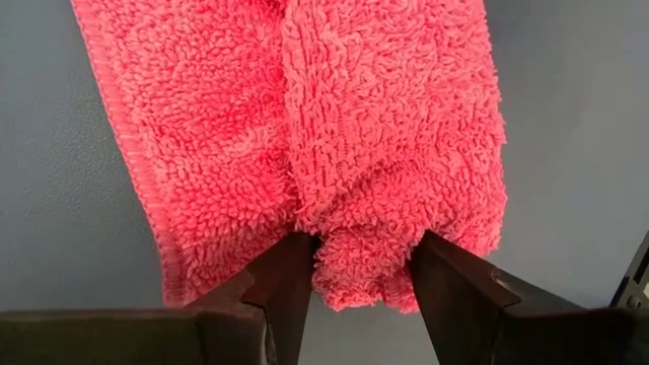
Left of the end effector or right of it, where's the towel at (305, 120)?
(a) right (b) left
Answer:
b
